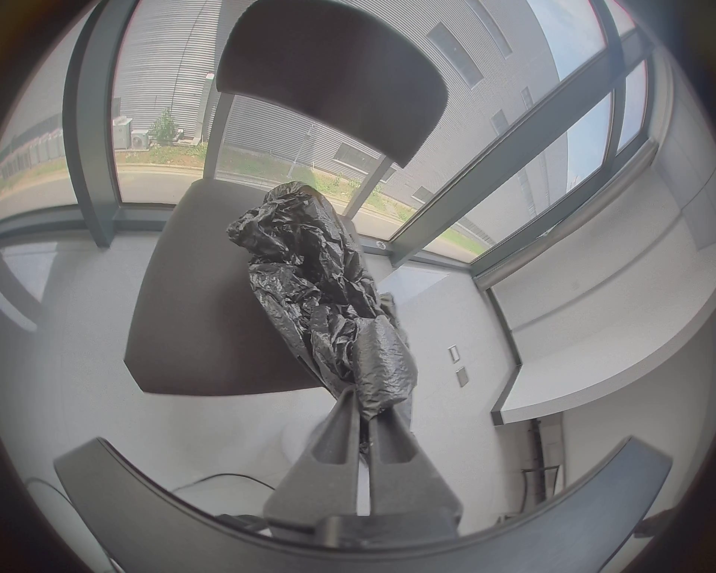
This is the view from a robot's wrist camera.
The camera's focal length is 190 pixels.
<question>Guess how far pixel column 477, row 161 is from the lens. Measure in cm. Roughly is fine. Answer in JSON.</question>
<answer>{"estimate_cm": 77}</answer>
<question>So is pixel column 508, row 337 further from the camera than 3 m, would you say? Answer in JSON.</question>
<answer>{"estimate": false}</answer>
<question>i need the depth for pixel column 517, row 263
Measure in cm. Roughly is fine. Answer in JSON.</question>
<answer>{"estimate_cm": 174}</answer>
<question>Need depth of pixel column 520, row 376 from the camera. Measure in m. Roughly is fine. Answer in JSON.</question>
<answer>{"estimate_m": 1.55}</answer>
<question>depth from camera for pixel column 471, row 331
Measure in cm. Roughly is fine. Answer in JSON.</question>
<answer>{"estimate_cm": 153}</answer>
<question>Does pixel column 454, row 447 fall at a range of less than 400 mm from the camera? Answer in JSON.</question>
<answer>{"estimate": false}</answer>
